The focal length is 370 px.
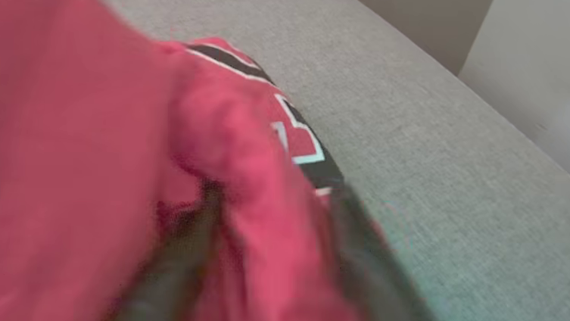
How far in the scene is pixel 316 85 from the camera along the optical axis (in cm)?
20.9

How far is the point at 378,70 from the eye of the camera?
21.9 cm

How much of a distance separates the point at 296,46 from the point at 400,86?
68mm

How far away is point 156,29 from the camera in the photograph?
0.240 m

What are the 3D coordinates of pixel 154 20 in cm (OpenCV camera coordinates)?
(-8.8, -9.4, 24.7)

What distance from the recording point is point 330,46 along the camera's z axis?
0.764 ft

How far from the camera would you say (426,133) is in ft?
0.619

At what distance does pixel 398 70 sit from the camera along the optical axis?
219 millimetres

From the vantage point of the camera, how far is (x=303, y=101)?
7.90 inches

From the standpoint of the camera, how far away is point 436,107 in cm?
20.1

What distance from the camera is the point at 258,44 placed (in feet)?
0.757

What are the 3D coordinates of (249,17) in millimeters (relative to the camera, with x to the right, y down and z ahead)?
(-24, -96, 250)

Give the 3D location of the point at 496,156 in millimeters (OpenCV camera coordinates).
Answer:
(101, -2, 182)
